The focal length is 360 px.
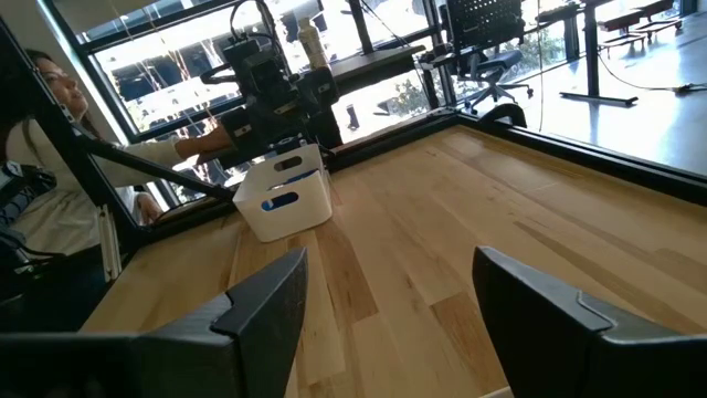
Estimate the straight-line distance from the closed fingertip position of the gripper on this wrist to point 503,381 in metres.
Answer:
0.20

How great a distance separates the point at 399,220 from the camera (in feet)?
1.64

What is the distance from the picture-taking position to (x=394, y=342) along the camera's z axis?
1.023ft

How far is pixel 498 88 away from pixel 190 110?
3.23m

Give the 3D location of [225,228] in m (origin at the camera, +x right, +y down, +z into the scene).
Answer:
(-0.257, 0.052, 0.680)

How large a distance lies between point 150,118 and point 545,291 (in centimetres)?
329.1

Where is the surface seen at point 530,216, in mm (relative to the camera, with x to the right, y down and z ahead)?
(194, 18, 412)

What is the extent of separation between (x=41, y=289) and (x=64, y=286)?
83 mm

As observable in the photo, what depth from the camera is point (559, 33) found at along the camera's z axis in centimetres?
408.6

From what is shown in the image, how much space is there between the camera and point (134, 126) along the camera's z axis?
2.79m

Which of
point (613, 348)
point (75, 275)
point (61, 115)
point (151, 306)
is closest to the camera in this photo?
point (613, 348)

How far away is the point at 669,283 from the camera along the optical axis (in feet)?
0.91

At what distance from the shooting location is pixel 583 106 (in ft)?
10.51

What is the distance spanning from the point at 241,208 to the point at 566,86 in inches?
163.13

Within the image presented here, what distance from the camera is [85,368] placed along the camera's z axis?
0.04 metres

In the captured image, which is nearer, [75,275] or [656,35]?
[75,275]

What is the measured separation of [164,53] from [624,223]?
314.7 cm

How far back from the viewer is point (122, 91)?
2.70 meters

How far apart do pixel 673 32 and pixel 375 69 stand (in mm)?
4908

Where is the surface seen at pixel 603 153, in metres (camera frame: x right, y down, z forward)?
(0.307, -0.060, 0.451)

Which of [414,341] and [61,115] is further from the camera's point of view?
[61,115]

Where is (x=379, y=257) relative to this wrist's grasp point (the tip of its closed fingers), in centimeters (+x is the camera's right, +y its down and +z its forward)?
(1.1, 5.0, 32.7)

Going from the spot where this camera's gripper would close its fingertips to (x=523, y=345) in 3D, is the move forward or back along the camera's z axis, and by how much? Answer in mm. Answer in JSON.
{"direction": "back", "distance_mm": 30}

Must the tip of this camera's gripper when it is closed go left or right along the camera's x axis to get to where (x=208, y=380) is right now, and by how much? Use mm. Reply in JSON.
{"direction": "left", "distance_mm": 32}

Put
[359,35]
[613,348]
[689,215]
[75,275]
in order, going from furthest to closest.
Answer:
[359,35]
[75,275]
[689,215]
[613,348]

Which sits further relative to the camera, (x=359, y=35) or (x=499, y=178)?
(x=359, y=35)

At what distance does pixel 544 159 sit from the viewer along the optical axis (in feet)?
1.72
